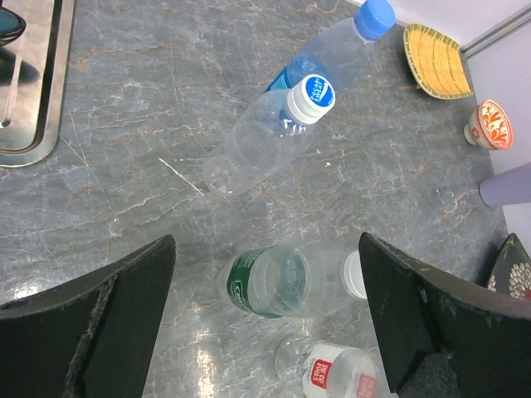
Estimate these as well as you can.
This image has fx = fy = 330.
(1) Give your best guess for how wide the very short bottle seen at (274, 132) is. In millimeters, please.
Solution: 60 mm
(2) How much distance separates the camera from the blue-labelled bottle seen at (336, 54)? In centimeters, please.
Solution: 31.3 cm
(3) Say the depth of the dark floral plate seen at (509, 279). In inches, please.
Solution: 26.1 in
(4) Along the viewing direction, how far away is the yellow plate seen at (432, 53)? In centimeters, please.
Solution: 71.6 cm
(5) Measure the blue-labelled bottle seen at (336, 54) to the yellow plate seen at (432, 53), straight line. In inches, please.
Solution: 21.0 in
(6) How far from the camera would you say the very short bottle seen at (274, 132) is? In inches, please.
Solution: 10.4 in
